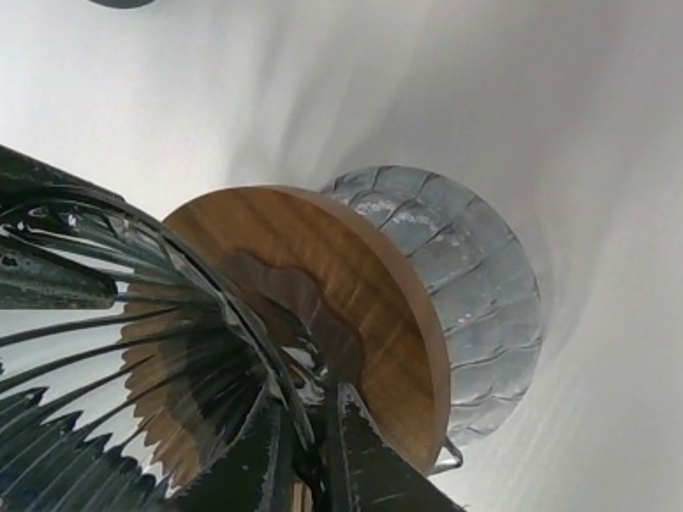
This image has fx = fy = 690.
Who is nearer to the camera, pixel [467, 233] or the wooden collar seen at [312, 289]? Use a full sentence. Looking at pixel [467, 233] and the wooden collar seen at [312, 289], what sits nearer the lens is the wooden collar seen at [312, 289].
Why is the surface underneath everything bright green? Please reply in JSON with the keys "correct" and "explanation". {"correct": false, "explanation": "The surface is not bright green; it is a pale whitish grey."}
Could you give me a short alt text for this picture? A gripper and a ribbed clear glass piece above a round brown wooden piece, with patterned glass beneath it on a pale surface.
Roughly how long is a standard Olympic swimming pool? An Olympic swimming pool is 50 metres long.
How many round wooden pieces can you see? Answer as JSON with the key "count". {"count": 1}
